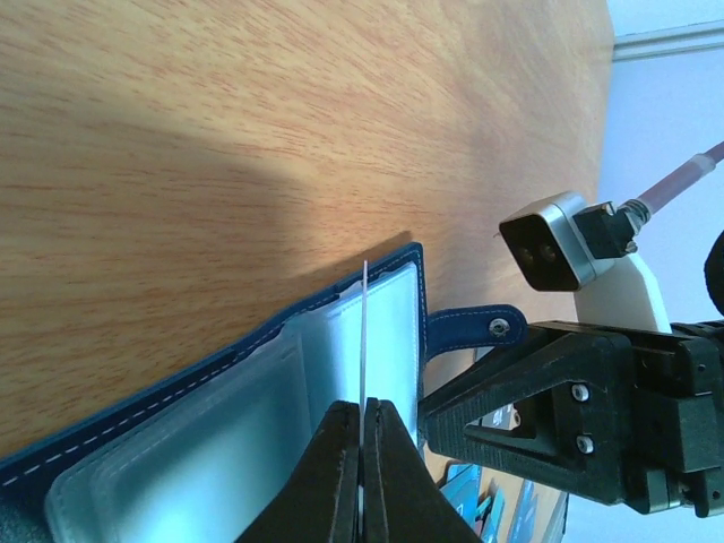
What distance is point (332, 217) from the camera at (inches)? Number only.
5.6
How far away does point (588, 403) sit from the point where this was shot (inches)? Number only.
6.9
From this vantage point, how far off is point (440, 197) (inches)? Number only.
8.1
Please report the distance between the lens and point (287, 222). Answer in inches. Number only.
4.9
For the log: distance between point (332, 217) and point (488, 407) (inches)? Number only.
4.0
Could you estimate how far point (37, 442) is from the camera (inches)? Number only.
3.1
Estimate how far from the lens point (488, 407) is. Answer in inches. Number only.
7.0
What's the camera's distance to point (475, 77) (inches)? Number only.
8.9
